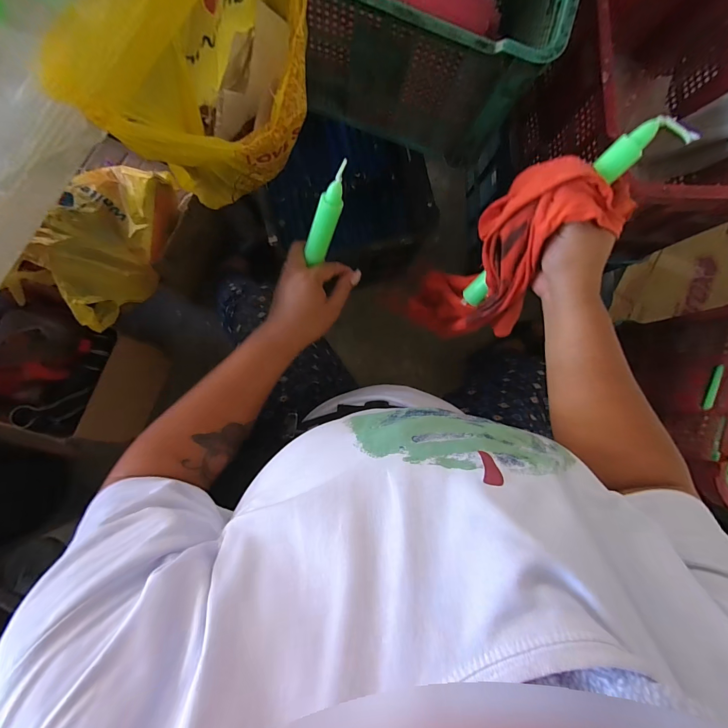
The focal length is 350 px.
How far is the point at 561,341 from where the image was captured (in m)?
0.34

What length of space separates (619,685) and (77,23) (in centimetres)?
56.8

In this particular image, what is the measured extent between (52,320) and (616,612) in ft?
3.70

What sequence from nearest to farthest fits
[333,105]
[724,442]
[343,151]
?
[724,442]
[333,105]
[343,151]

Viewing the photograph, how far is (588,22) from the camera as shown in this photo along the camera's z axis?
1.953 feet

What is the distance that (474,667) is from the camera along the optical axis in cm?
13.4

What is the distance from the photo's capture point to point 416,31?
1.793ft

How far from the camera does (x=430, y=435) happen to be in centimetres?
23.5

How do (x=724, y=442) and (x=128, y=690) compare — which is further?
(x=724, y=442)

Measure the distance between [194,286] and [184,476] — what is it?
859 millimetres

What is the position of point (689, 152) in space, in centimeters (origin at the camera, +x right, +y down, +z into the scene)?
(69.7, -45.2, 75.5)

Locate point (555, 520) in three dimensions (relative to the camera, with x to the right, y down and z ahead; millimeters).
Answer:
(99, 81, 183)

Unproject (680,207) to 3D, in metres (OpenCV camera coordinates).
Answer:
(0.536, -0.266, 0.599)

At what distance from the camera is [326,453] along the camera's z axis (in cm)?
23.6

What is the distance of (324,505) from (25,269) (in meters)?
0.76

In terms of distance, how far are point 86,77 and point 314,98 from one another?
1.825 ft

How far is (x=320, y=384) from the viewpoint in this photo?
50.0 cm

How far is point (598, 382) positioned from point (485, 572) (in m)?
0.25

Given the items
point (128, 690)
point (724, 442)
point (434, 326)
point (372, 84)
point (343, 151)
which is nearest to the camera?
point (128, 690)

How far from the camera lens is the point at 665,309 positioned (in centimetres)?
102.4

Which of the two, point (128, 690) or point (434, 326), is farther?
point (434, 326)

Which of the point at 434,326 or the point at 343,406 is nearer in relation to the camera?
the point at 343,406

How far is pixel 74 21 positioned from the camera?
12.21 inches
